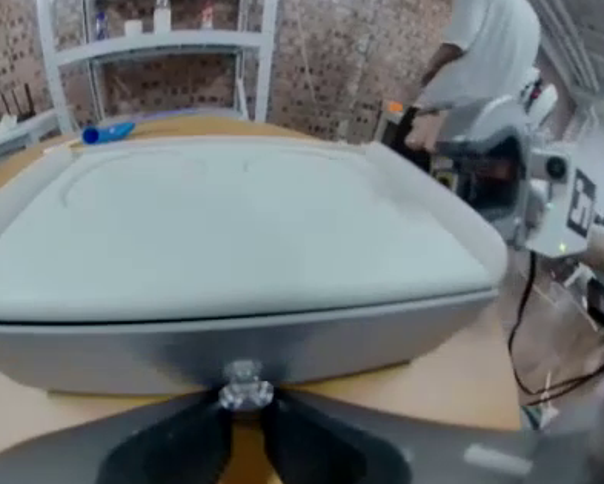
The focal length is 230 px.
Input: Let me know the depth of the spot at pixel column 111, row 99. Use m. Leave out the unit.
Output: 1.13
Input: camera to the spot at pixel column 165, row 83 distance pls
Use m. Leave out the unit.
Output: 1.25
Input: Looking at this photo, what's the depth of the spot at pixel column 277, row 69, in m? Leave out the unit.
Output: 1.53
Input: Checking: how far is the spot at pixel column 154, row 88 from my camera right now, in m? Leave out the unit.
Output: 1.24
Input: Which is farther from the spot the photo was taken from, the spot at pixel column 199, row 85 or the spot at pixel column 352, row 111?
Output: spot at pixel column 352, row 111
